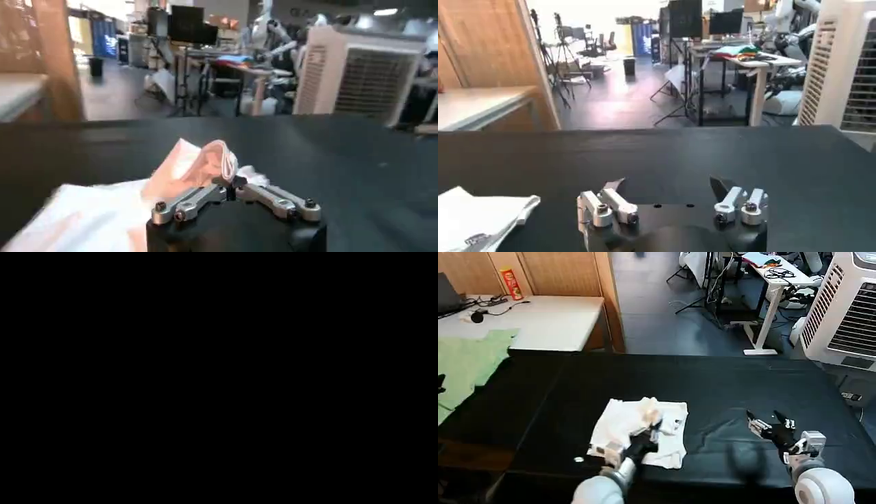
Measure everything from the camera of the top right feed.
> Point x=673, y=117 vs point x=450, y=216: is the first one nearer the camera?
Nope
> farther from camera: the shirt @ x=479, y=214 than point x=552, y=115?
Nope
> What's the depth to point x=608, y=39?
The camera is 6.71 m from point x=608, y=39.
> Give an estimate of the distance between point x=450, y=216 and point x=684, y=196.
0.37 m or so.
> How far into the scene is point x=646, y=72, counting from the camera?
Roughly 5.82 m.
